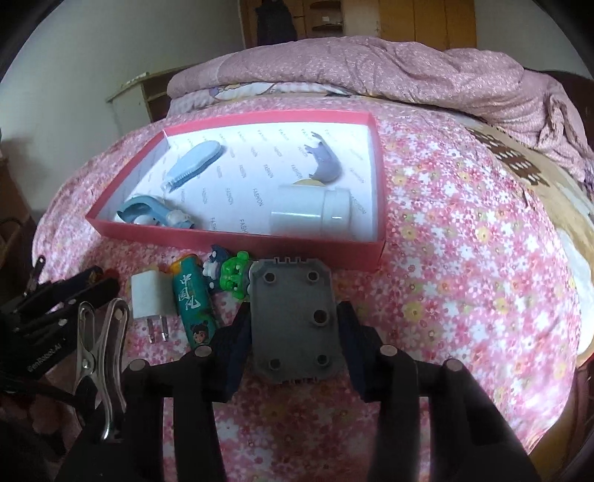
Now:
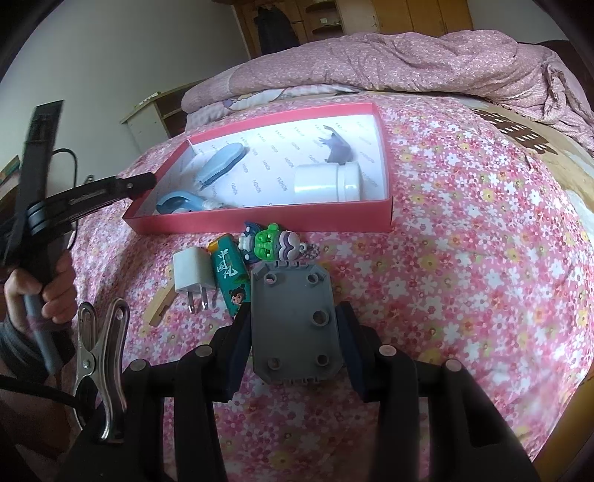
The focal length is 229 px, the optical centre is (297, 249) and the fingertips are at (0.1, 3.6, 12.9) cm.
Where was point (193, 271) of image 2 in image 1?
[152, 300]
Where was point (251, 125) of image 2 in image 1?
[233, 121]
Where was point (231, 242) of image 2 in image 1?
[195, 266]
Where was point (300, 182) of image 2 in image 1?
[280, 207]
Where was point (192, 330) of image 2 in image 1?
[152, 361]
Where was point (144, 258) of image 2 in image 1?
[105, 266]
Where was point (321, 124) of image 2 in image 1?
[308, 130]
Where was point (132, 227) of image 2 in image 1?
[95, 228]
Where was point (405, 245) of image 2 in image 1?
[390, 289]
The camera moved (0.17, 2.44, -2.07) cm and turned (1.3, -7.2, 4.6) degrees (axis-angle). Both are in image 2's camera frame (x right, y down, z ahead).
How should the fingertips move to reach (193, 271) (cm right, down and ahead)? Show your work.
Match in image 1: (152, 300)
Lens distortion: too large to triangulate
Depth ≈ 14.4 cm
Right of the camera ≈ -7.1 cm
Down from the camera ≈ 1.5 cm
Offset = (right, down, depth) - fingertips = (-7.1, 1.5, 14.4) - (0.1, 3.6, 12.9) = (-7.2, -2.1, 1.5) cm
Is that point where the fingertips would close? no
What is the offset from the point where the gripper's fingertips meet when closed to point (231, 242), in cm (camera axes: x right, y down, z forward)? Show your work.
Match in image 1: (195, 266)
Lens distortion: small
With the camera's turn undone = (195, 266) rotated by (-1.3, 7.2, -4.6) degrees = (229, 277)
Parallax in y = 277 - 242 = 35 px
Pixels from centre = 277 - 249 = 28 px
Depth = (focal length * move down - pixels from centre * move ahead) / parallax = (229 * 2.44 - 28 * (-2.07)) / 35 = (558.76 - (-57.96)) / 35 = 616.72 / 35 = 17.6 cm
Right of the camera = (x - centre x) * depth / focal length = (231 - 297) * 17.6 / 229 = -5.1 cm
Down from the camera = (y - centre y) * depth / focal length = (242 - 249) * 17.6 / 229 = -0.5 cm
Offset = (right, down, depth) - fingertips = (-5.1, -0.5, 17.6) - (0.1, 3.6, 12.9) = (-5.2, -4.1, 4.7) cm
Is that point where the fingertips would close? no
